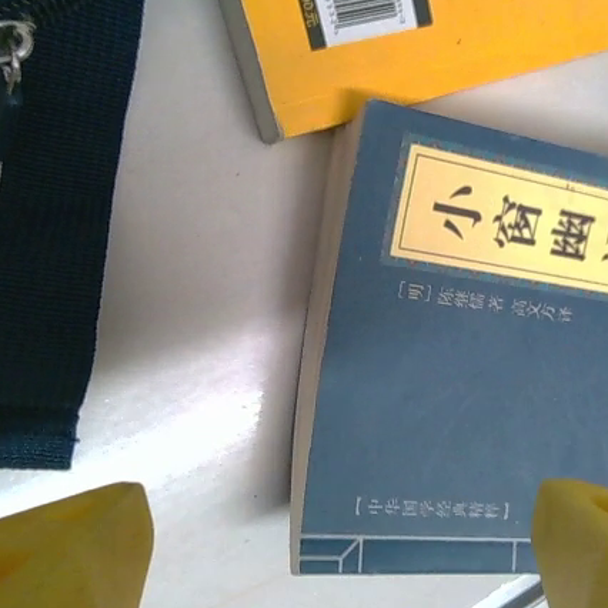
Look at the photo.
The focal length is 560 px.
Prompt: If I flick the navy book at column 535, row 311 sideways toward whichever left-or-right border of the image is farthest, does it go right or left?
A: right
B: left
Response: B

Prompt: In which direction, rightward or leftward from the camera, would a sideways sweep of the yellow book at column 328, row 33 bring it into contact with the navy book at column 535, row 311?
A: rightward
B: leftward
Response: A

Prompt: If the gripper ignored the item closer to the image's top edge, which of the yellow book at column 328, row 33 or the navy book at column 535, row 311 would it pick?
A: the navy book
B: the yellow book
Response: A

